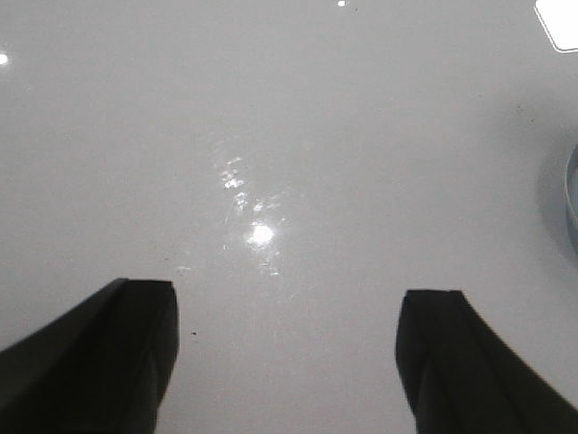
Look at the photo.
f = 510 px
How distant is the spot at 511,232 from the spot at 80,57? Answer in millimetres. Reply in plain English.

Best guess: 472 mm.

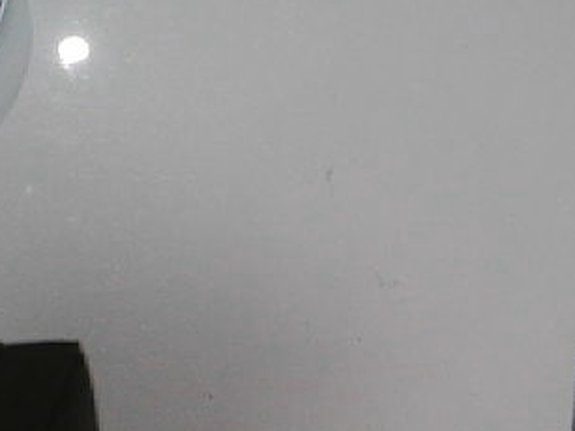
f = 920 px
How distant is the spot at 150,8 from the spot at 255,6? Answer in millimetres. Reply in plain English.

Best guess: 55 mm.

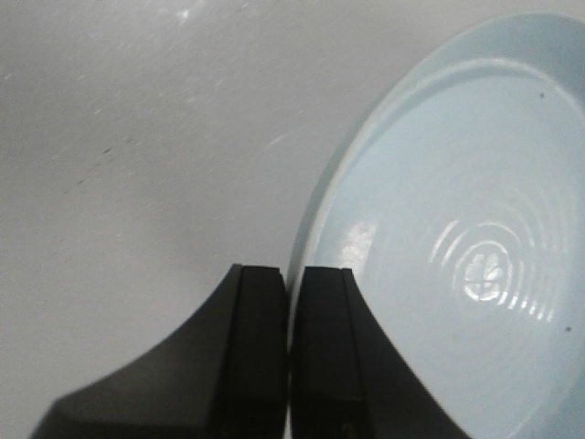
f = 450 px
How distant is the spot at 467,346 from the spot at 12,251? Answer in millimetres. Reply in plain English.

Best guess: 195 mm.

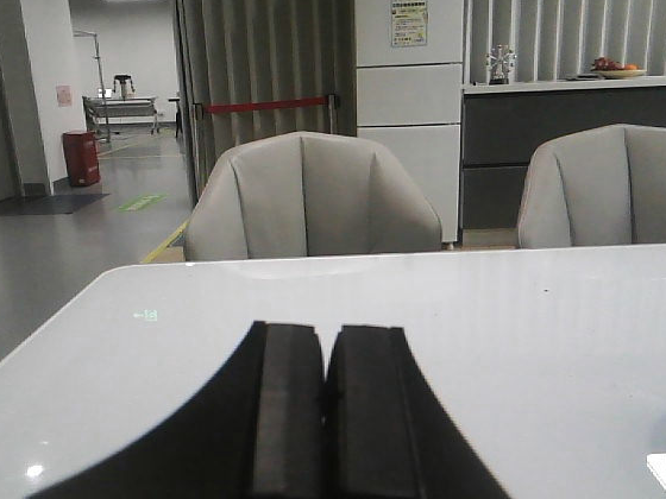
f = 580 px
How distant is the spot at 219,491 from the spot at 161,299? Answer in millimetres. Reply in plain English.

Best guess: 725 mm.

